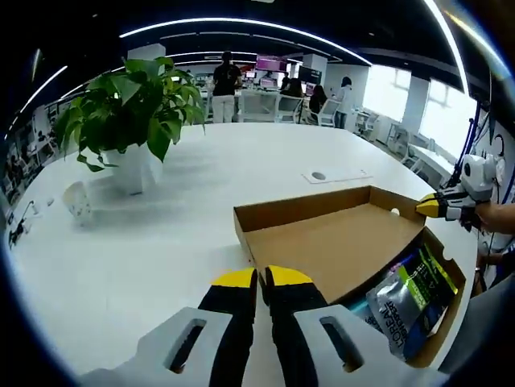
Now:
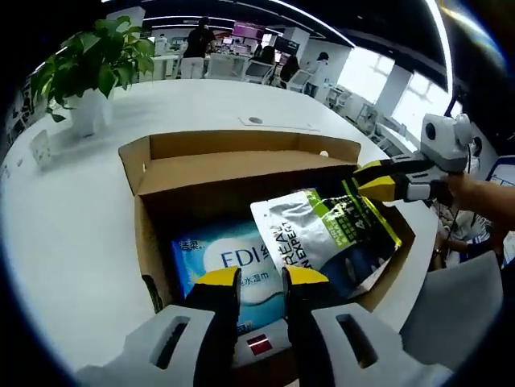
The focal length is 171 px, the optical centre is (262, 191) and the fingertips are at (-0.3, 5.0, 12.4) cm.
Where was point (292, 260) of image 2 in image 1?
[394, 328]
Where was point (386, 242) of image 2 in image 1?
[448, 294]
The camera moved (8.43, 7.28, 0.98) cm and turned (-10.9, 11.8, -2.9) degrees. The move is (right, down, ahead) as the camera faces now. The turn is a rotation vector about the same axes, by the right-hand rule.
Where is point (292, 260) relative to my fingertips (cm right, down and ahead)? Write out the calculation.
Same point in image 1: (394, 328)
Lens distortion: too large to triangulate
Depth by eye ≈ 13.5 cm
Right of the camera ≈ 2.5 cm
Down from the camera ≈ 5.8 cm
Offset = (right, down, depth) − fingertips = (2.5, 5.8, 13.5) − (-0.3, 5.0, 12.4) = (2.8, 0.8, 1.1) cm
Between the fingers? maybe
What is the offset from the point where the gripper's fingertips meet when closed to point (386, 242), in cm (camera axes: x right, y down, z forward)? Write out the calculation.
Same point in image 1: (448, 294)
Lens distortion: too large to triangulate
Depth by eye ≈ 15.9 cm
Right of the camera ≈ 14.9 cm
Down from the camera ≈ 6.1 cm
Offset = (right, down, depth) − fingertips = (14.9, 6.1, 15.9) − (-0.3, 5.0, 12.4) = (15.2, 1.1, 3.5) cm
Between the fingers? no
